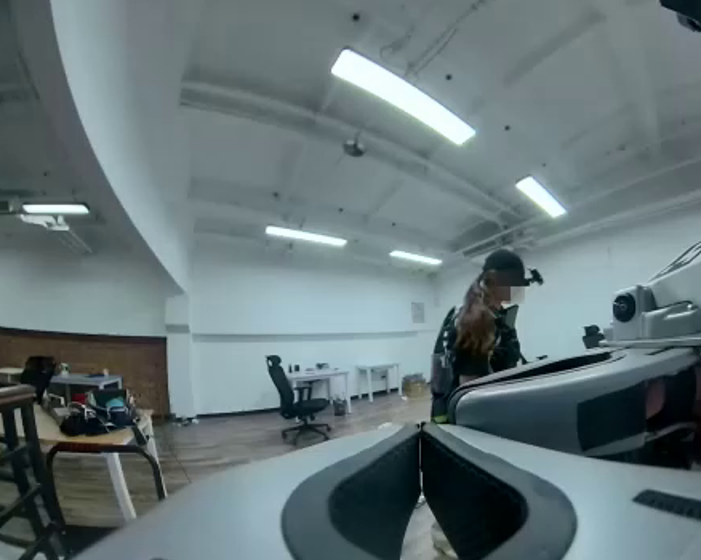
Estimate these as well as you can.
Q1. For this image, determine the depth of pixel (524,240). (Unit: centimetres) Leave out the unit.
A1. 365.2

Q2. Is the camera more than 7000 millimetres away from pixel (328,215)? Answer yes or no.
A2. No.

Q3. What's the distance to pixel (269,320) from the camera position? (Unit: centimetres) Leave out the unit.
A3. 472.0

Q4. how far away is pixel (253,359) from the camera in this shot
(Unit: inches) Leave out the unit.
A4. 175.3

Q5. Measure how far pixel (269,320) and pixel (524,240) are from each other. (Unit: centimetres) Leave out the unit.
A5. 498.5

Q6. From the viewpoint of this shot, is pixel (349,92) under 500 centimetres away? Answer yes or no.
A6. Yes.

